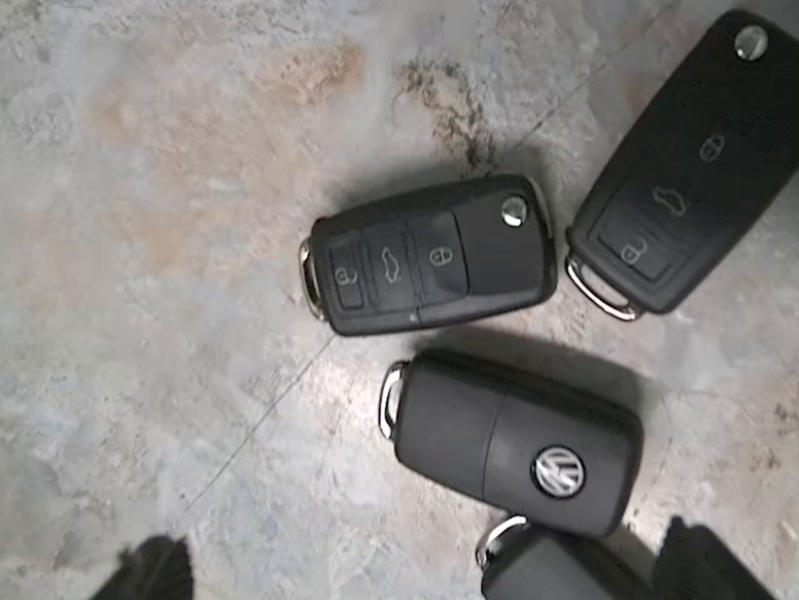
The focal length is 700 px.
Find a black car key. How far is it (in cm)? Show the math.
Location: (752, 98)
Edges: (634, 123), (757, 219)
Apparent span = √((757 − 634)² + (219 − 123)²) = 156 px
Physical span ≈ 3.4 cm
Distance from the camera = focal length × physical span ÷ apparent span = 700 × 3.4 ÷ 156 = 15.3 cm
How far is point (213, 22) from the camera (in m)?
0.202
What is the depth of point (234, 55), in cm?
20.2
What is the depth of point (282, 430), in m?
0.208
